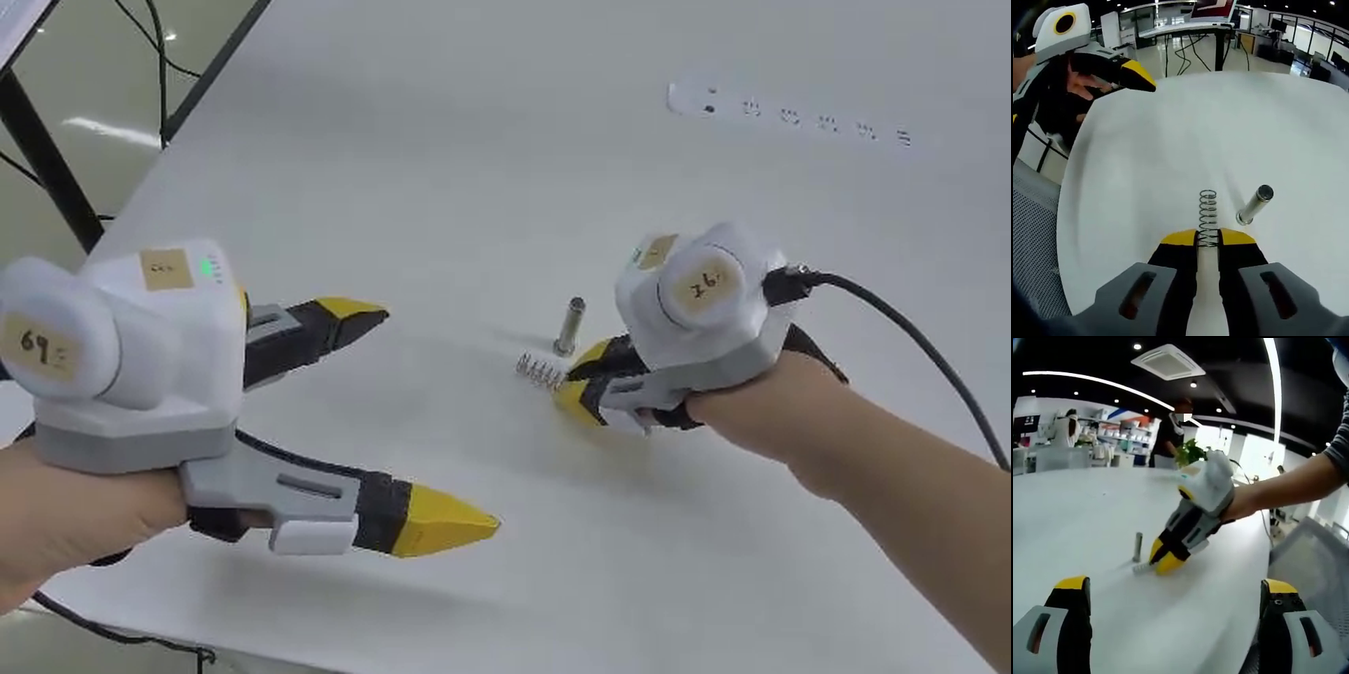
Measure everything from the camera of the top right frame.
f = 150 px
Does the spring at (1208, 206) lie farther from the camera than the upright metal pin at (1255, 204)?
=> Yep.
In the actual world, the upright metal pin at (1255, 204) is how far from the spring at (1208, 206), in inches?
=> About 2.3 in.
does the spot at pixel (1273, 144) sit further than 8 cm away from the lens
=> Yep.
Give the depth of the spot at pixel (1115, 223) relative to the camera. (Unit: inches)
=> About 5.6 in.
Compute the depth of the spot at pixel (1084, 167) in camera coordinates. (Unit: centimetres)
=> About 19.7 cm.
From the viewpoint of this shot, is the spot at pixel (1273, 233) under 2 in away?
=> Nope.
